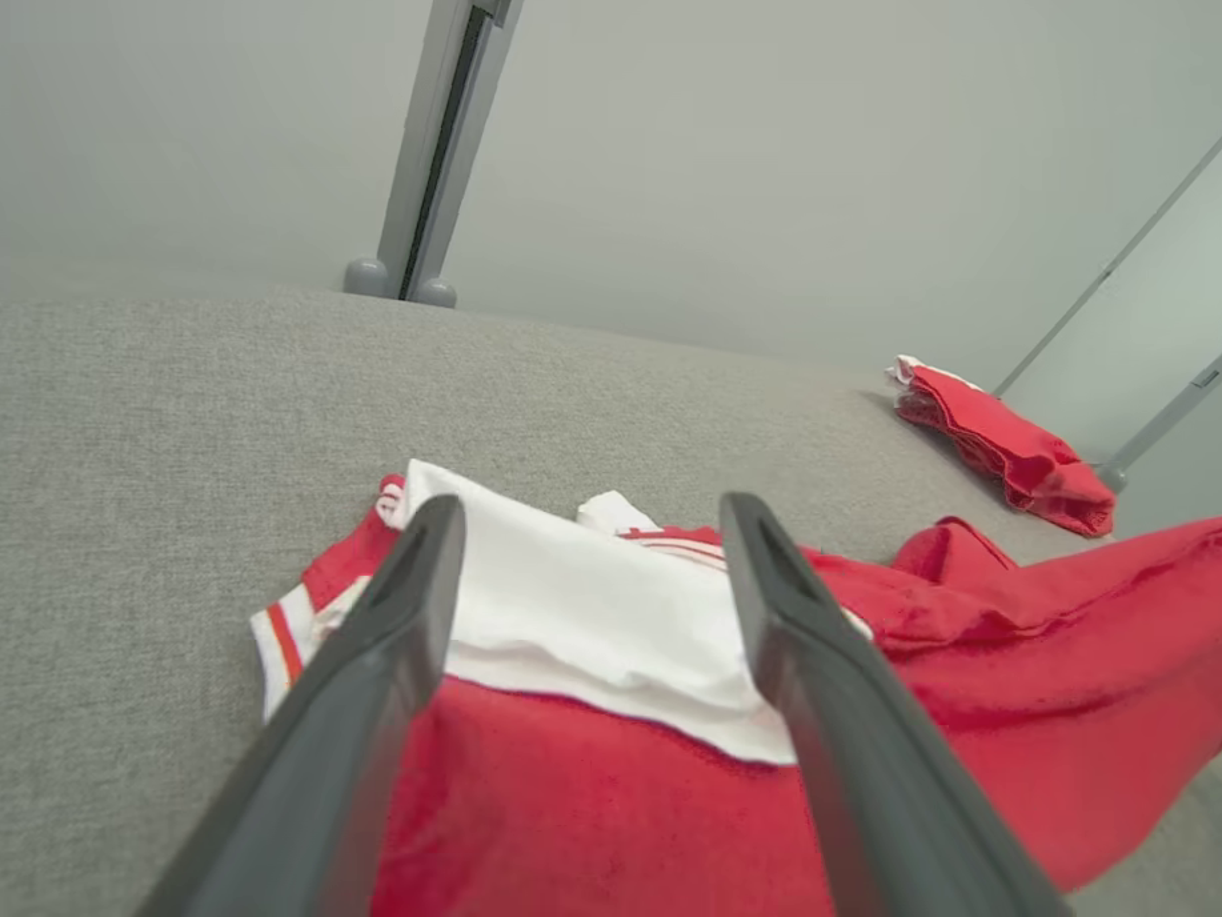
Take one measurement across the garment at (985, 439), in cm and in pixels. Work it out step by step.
True span ~ 19.4 cm
Edge pixels: (887, 376), (1111, 521)
Span in the image = sqrt((1111 - 887)**2 + (521 - 376)**2) = 267 px
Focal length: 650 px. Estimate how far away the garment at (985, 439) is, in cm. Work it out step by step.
Distance = focal length * true span / span in the image = 650 * 19.4 / 267 = 47.2 cm
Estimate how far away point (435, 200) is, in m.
0.602
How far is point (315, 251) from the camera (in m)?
0.594
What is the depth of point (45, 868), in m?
0.116
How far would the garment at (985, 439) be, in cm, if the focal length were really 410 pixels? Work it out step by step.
Distance = focal length * true span / span in the image = 410 * 19.4 / 267 = 29.8 cm
